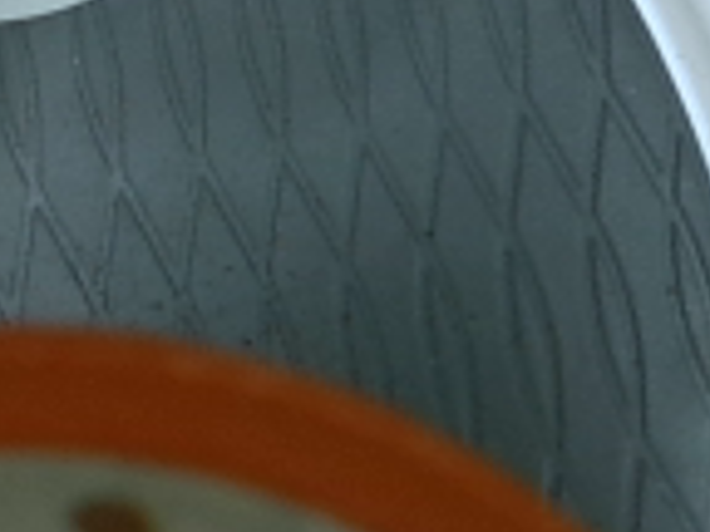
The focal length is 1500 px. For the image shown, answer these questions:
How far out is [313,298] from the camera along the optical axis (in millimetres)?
182

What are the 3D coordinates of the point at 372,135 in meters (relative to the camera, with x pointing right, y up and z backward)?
(0.002, 0.016, -0.184)

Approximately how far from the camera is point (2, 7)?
18.2 centimetres

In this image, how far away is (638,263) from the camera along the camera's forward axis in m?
0.18

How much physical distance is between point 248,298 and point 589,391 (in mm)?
42

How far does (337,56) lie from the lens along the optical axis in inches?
7.31

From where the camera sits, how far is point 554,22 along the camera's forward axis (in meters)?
0.18

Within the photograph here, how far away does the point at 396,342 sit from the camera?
0.593ft

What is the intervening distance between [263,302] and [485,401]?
29 mm

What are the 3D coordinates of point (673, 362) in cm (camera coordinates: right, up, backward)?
(3.8, -1.2, -17.8)

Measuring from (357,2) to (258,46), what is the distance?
0.01 meters

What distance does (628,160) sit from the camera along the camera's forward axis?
18.2 centimetres

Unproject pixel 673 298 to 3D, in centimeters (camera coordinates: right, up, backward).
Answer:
(3.8, -0.4, -17.9)

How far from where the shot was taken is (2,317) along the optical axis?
0.599 feet

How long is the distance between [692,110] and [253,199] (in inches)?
2.14

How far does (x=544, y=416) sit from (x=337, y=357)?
1.02 inches

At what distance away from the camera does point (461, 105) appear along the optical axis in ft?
0.60
